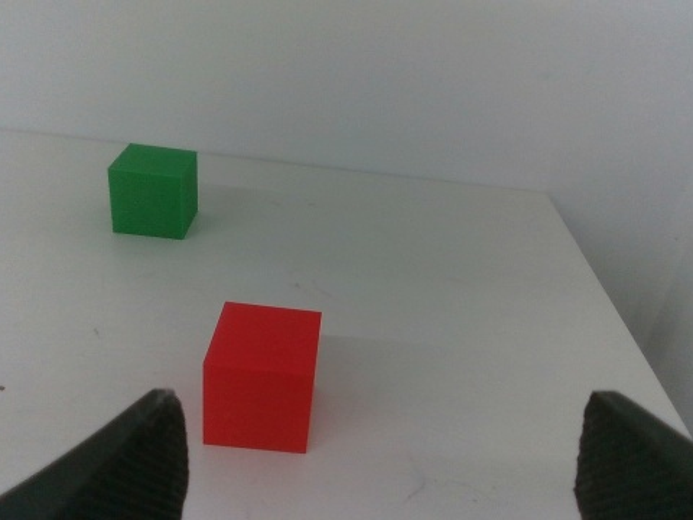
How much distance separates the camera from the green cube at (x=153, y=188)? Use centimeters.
about 47.2 cm
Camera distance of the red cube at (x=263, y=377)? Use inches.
about 11.7 in
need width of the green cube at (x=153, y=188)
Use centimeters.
about 6.2 cm
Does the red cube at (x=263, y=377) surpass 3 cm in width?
yes
